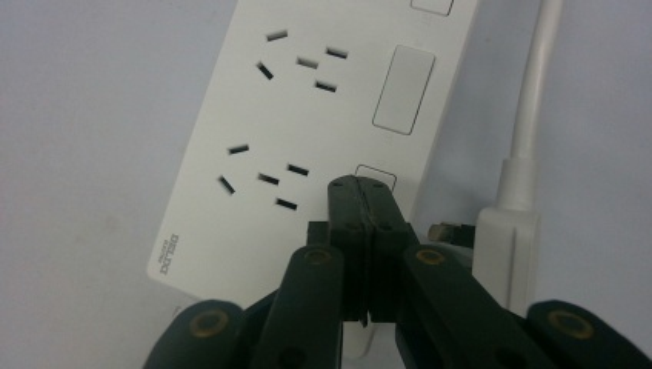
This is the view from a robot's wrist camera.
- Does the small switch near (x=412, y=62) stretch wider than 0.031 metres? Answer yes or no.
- No
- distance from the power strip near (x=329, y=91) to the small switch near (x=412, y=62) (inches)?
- 1.2 inches
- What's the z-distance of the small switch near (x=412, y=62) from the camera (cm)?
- 11.5 centimetres
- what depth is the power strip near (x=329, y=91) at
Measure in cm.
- 12.1 centimetres
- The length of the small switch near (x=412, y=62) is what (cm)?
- 2.9 centimetres
